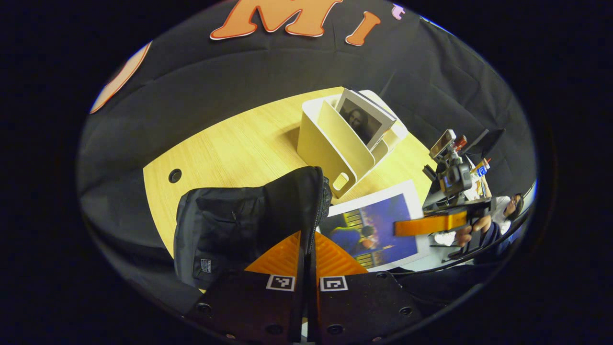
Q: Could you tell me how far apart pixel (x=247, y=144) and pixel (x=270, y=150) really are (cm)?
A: 9.1 centimeters.
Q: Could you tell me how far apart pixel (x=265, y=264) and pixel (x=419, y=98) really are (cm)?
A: 115.9 centimeters.
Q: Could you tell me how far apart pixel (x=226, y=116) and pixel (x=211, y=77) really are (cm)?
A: 22.6 centimeters.
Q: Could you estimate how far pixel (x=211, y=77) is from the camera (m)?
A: 0.304 meters.
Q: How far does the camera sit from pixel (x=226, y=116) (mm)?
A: 517 millimeters.
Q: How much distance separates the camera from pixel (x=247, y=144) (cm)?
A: 50.0 centimeters.
